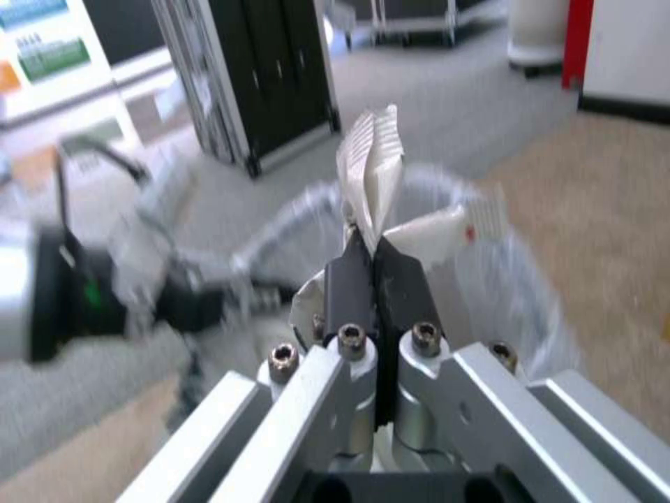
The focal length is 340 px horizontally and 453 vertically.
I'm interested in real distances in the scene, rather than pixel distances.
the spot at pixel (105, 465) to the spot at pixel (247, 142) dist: 98.5 centimeters
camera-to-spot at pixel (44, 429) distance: 79.8 centimeters
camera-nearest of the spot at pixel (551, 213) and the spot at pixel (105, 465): The spot at pixel (105, 465)
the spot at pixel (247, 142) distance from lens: 139.1 centimeters
